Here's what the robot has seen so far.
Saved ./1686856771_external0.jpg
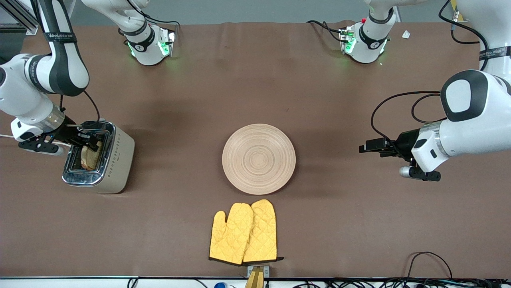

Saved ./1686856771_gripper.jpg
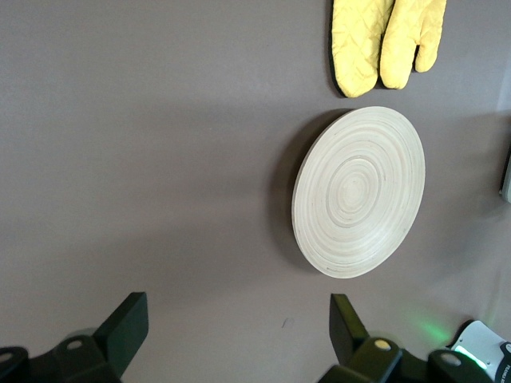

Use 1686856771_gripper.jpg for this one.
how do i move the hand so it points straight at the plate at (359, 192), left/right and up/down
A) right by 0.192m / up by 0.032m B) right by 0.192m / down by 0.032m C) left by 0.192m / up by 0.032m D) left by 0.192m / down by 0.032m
A
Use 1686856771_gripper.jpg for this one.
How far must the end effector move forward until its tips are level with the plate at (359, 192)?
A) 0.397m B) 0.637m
A
